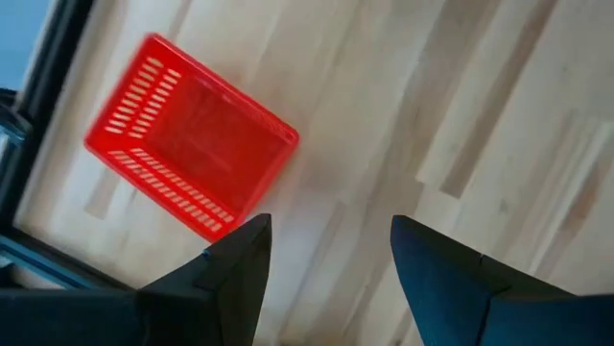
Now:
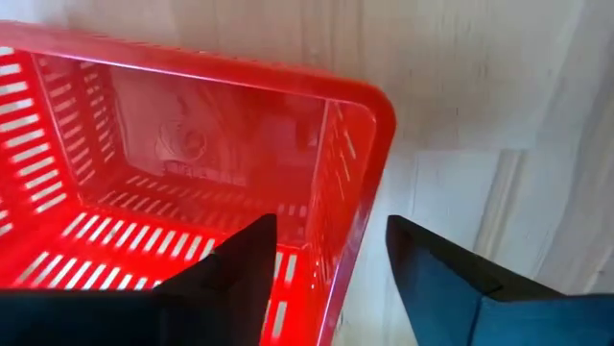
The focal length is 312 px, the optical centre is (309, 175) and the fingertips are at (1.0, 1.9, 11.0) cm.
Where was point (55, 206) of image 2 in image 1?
[135, 137]
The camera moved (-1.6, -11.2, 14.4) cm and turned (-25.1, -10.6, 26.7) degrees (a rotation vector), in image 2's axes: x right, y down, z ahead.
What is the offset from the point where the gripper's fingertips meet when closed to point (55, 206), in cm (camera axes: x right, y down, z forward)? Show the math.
Same point in image 1: (135, 137)
Lens distortion: small
With the camera's turn undone = (135, 137) rotated by (25.1, 10.6, -26.7) degrees = (161, 73)
Disparity in y = 73 - 206 = -133 px
Pixels from centre = 73 - 175 = -102 px
Depth = (focal length * move down - pixels from centre * move ahead) / disparity = (312 * (-11.2) - (-102) * 14.4) / (-133) = (-3494.4 - (-1468.8)) / (-133) = -2025.6 / (-133) = 15.2 cm
Right of the camera: about -12.6 cm
Down from the camera: about 1.5 cm
Offset = (right, down, depth) - fingertips = (-12.6, 1.5, 15.2) - (1.0, 1.9, 11.0) = (-13.6, -0.4, 4.2) cm
If I closed now, would that point be between the fingertips? no
